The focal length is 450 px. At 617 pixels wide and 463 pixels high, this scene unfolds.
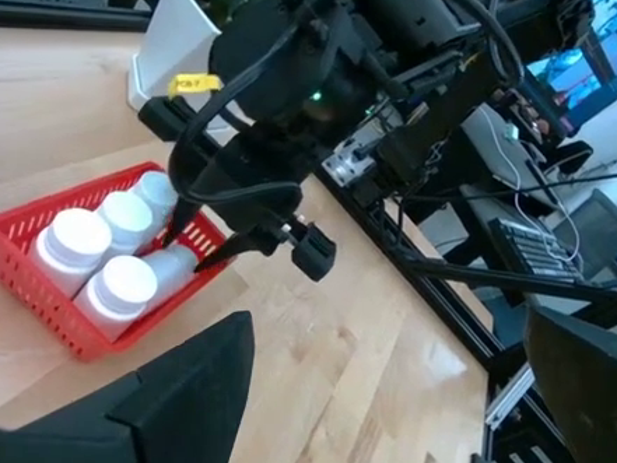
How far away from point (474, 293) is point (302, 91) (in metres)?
0.752

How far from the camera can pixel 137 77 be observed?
1.711 feet

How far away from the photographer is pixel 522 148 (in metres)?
1.428

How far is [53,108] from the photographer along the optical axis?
0.450m

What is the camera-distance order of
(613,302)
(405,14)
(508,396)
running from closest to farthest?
(405,14) < (613,302) < (508,396)

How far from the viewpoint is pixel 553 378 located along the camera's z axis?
90 mm

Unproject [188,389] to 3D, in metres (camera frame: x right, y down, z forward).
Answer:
(-0.019, 0.025, 0.073)

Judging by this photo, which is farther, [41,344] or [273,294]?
[273,294]

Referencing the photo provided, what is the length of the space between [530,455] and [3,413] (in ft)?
2.563

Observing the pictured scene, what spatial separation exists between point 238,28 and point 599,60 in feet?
4.553

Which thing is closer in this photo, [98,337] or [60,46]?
[98,337]

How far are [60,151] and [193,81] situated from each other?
21.3cm

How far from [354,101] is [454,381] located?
1.659 feet

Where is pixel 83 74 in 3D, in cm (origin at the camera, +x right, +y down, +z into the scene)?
(-23.8, -16.6, 50.3)

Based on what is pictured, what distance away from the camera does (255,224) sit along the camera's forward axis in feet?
0.992

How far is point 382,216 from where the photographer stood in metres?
0.743

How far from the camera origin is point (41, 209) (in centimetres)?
31.9

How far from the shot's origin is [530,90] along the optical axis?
1.311m

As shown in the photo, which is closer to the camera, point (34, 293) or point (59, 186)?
point (34, 293)

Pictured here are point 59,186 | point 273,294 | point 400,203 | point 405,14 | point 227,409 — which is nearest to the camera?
point 227,409

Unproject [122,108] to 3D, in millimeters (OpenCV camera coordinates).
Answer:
(-202, -134, 514)

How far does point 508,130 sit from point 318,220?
1025 millimetres

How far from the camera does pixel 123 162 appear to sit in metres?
0.469
